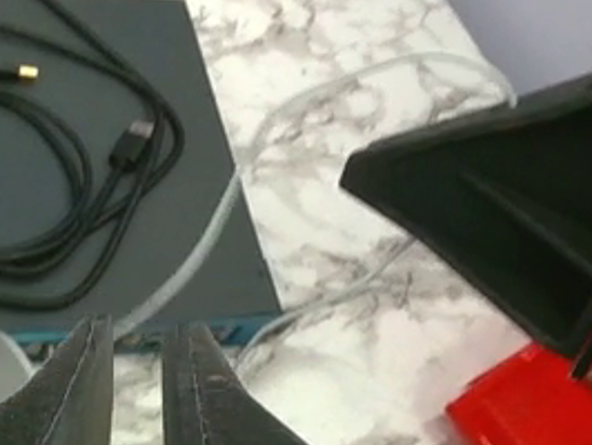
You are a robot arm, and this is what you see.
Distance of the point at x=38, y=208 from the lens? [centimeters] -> 54.6 cm
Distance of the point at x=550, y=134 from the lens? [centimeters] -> 21.8 cm
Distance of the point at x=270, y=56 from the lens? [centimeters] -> 78.2 cm
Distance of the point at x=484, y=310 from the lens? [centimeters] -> 72.7 cm
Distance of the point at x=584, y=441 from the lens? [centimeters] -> 69.2 cm
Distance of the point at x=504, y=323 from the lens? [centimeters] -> 72.7 cm
